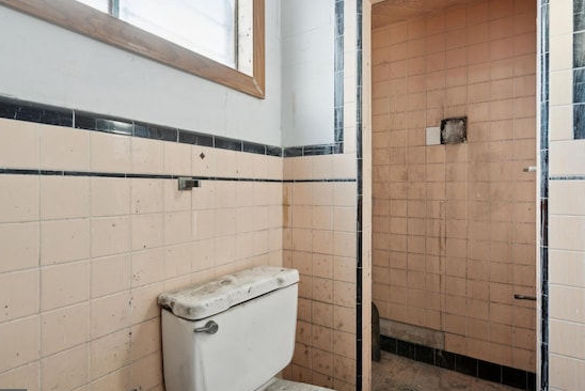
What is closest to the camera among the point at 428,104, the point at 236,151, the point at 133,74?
the point at 133,74

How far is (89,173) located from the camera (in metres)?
0.85

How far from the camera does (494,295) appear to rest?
1.85m

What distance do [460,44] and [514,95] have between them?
449 millimetres

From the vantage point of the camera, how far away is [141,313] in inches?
38.7

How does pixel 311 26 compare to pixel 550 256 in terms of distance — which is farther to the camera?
pixel 311 26

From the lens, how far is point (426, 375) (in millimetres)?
1927

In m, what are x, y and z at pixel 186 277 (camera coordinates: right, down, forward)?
(-0.37, 0.28, 1.11)

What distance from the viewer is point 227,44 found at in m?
1.41

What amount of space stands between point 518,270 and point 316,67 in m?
1.57

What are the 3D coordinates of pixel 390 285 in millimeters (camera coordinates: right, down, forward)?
(670, 616, 2187)

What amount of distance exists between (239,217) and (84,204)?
0.59m

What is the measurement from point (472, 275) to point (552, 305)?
35.3 inches

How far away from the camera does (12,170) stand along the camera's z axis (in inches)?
28.6

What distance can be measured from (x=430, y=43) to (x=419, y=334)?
6.20ft

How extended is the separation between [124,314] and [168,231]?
0.27 meters

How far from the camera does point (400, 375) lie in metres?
1.91

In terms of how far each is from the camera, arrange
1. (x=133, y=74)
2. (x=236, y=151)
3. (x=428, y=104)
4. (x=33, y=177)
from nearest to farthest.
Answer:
(x=33, y=177), (x=133, y=74), (x=236, y=151), (x=428, y=104)

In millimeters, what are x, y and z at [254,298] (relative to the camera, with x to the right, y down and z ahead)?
(-130, 353, 1102)

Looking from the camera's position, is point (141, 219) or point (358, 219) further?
point (358, 219)

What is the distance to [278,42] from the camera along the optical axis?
61.6 inches

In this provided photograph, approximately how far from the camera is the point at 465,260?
1929 mm

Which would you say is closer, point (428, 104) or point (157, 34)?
point (157, 34)
